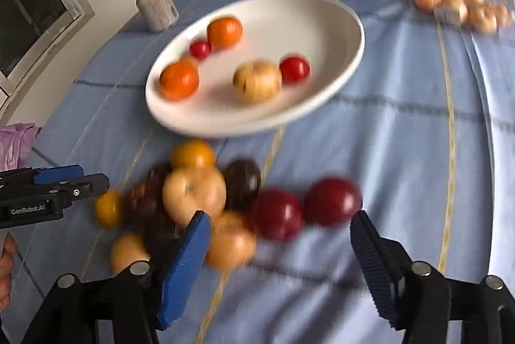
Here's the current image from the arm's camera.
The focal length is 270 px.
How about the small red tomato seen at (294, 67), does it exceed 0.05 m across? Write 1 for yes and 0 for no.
0
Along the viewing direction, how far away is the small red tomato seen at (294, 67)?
About 0.244 m.
